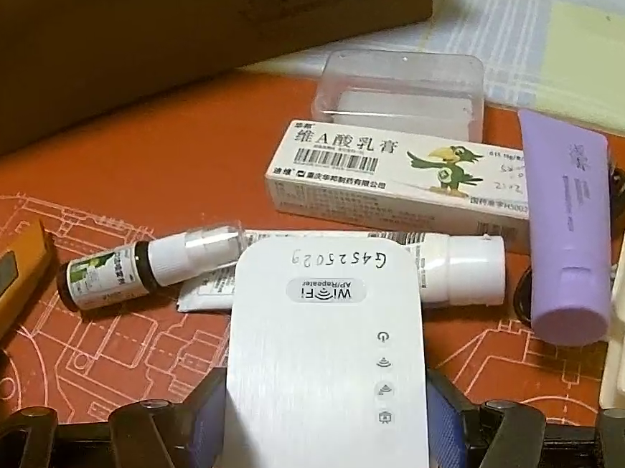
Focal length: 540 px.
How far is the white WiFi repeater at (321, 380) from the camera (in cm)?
13.4
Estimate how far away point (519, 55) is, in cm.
30.4
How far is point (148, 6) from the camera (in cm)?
26.5
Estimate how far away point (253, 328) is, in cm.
13.6
